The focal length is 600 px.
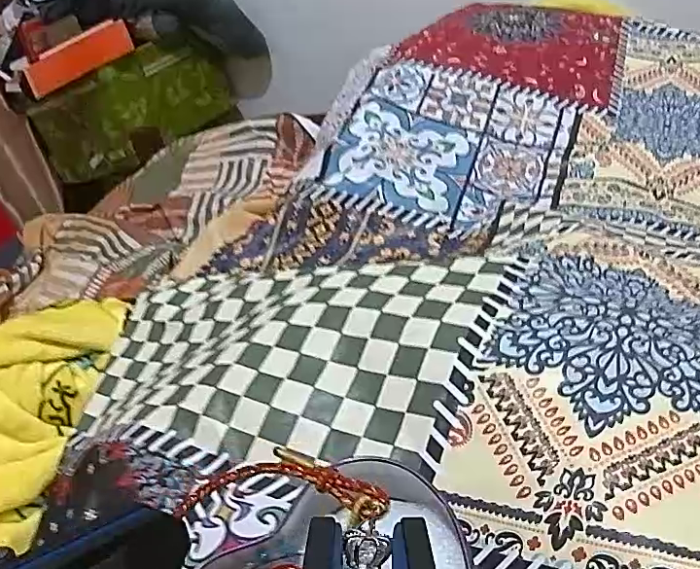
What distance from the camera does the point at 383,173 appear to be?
0.508 meters

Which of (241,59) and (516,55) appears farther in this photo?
(241,59)

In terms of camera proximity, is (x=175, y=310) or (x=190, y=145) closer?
(x=175, y=310)

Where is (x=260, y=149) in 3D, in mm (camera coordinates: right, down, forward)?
(-152, -234, 1007)

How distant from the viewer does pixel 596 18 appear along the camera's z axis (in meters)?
0.624

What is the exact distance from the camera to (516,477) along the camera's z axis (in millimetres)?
203

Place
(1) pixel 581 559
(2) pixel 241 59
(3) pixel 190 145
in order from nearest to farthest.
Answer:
(1) pixel 581 559
(3) pixel 190 145
(2) pixel 241 59

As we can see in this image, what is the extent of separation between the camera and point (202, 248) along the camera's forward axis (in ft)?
1.899

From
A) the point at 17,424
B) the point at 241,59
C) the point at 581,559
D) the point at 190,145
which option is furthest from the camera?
the point at 241,59

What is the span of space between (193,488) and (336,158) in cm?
35.9

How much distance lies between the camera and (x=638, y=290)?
0.279m

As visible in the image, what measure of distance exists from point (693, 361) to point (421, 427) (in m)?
0.117

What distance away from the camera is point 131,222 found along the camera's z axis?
928mm

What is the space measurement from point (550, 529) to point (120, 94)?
1.486 m

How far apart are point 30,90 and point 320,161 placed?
127.5cm

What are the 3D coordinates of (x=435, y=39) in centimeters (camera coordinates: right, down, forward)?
(9.2, -27.6, 62.7)

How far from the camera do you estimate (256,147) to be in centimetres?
101.2

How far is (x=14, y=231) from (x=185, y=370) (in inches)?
40.35

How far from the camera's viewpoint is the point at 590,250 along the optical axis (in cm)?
31.2

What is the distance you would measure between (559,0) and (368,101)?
91.5cm

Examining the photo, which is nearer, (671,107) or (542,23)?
(671,107)

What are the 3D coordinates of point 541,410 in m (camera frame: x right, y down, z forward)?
(0.072, 0.046, 0.215)

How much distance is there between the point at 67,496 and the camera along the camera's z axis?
11.72 inches
